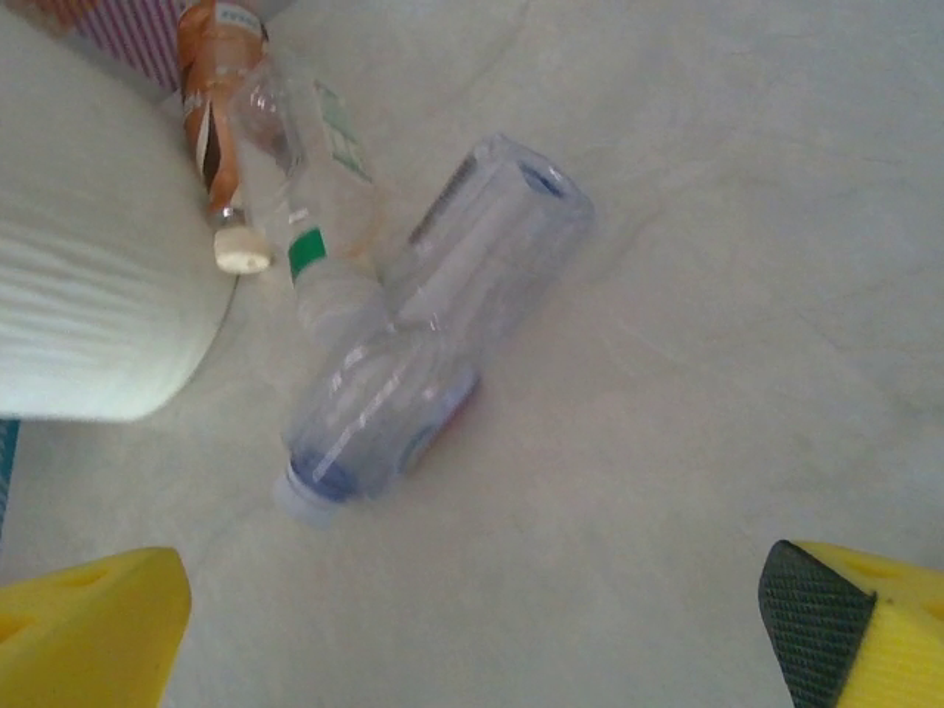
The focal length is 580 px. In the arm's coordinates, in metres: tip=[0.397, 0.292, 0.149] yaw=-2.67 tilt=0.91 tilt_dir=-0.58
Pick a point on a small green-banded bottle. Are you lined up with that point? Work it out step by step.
Small green-banded bottle: at (304, 251)
Spot straight below the gripper: (682, 550)
Error right in the image ≈ -0.143 m
Error up in the image ≈ 0.133 m
Image right, in the arm's axes = (cos(yaw), sin(yaw)) = (cos(-2.67), sin(-2.67)) = (-0.891, -0.454)
Image up, in the arm's axes = (-sin(yaw), cos(yaw)) = (0.454, -0.891)
Move = error right × image right + error up × image up = -0.143 × (-0.891, -0.454) + 0.133 × (0.454, -0.891) = (0.188, -0.054) m
New position = tip + move = (0.397, 0.292) + (0.188, -0.054) = (0.585, 0.238) m
Length of the move = √(0.188² + (-0.054)²) = 0.196 m
Lined up (within 0.02 m)? 0.196 ≥ 0.02, so no
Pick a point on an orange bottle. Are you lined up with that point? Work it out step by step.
Orange bottle: at (214, 103)
Spot straight below the gripper: (682, 550)
Error right in the image ≈ -0.223 m
Error up in the image ≈ 0.249 m
Image right, in the arm's axes = (cos(yaw), sin(yaw)) = (cos(-2.67), sin(-2.67)) = (-0.891, -0.454)
Image up, in the arm's axes = (-sin(yaw), cos(yaw)) = (0.454, -0.891)
Move = error right × image right + error up × image up = -0.223 × (-0.891, -0.454) + 0.249 × (0.454, -0.891) = (0.312, -0.121) m
New position = tip + move = (0.397, 0.292) + (0.312, -0.121) = (0.709, 0.171) m
Length of the move = √(0.312² + (-0.121)²) = 0.335 m
Lined up (within 0.02 m)? 0.335 ≥ 0.02, so no
